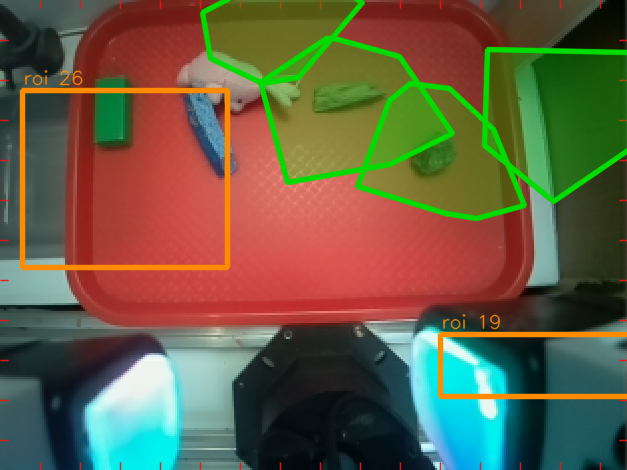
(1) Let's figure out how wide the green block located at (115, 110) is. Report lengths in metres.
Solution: Maybe 0.036 m.
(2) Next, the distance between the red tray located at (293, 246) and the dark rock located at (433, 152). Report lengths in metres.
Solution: Roughly 0.157 m.
